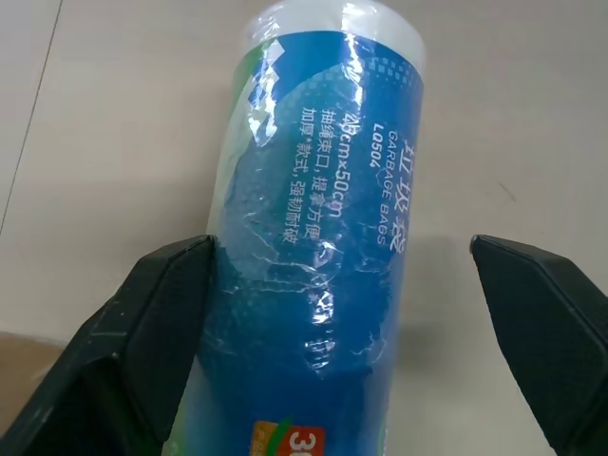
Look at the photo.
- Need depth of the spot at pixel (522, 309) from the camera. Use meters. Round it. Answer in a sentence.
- Measured from the camera, the spot at pixel (522, 309) is 0.08m away.
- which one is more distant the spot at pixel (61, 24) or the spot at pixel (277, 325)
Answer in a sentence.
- From the camera's viewpoint, the farther of the spot at pixel (61, 24) and the spot at pixel (277, 325) is the spot at pixel (61, 24).
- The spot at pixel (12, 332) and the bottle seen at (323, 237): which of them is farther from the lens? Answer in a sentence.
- Of the spot at pixel (12, 332) and the bottle seen at (323, 237), the more remote from the camera is the spot at pixel (12, 332).
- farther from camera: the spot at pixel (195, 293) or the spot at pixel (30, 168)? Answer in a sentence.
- Looking at the spot at pixel (195, 293) and the spot at pixel (30, 168), the one further back is the spot at pixel (30, 168).
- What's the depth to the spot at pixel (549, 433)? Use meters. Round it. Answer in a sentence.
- The estimated depth of the spot at pixel (549, 433) from the camera is 0.07m.
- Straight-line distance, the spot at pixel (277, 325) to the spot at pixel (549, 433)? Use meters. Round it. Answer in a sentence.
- The distance of the spot at pixel (277, 325) from the spot at pixel (549, 433) is about 0.05m.
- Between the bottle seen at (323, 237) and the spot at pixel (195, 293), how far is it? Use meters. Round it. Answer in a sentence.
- The straight-line distance between the spot at pixel (195, 293) and the bottle seen at (323, 237) is 0.03m.
